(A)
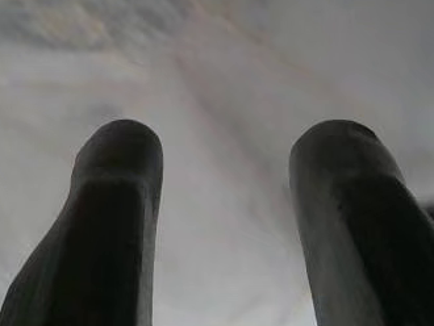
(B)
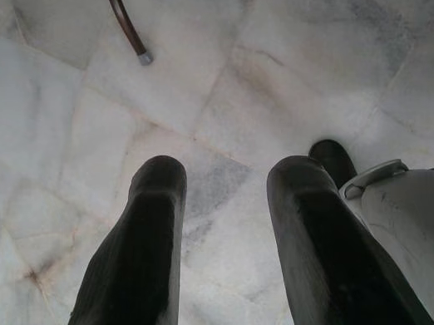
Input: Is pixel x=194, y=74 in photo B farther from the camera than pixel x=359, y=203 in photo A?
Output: Yes
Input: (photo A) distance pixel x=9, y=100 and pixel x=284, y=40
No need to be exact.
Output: Around 334 mm
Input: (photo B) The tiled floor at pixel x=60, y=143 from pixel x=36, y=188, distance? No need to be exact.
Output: Around 120 mm
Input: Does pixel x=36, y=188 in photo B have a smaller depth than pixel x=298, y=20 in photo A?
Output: No
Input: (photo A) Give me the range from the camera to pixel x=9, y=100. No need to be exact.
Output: Around 635 mm
